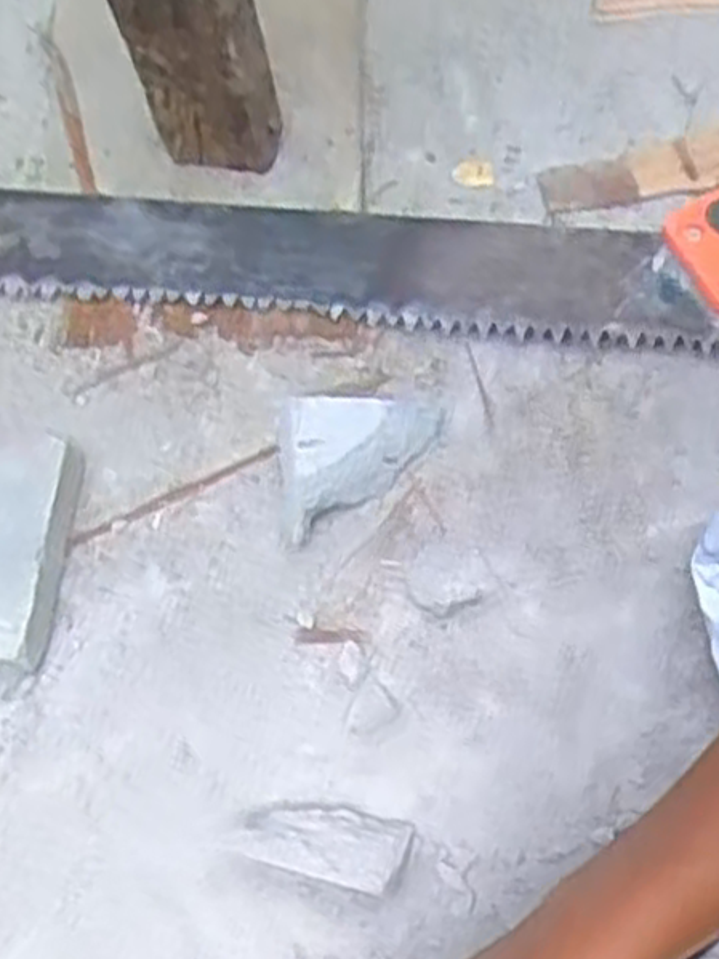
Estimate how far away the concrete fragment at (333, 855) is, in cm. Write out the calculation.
Opposite edges: (243, 819), (404, 864)
Real size ≈ 7.6 cm
Size in pixels = √((404 − 243)² + (864 − 819)²) = 167 px
Focal length ≈ 1200 px
Depth = focal length × real size / size in pixels = 1200 × 7.6 / 167 = 54.6 cm
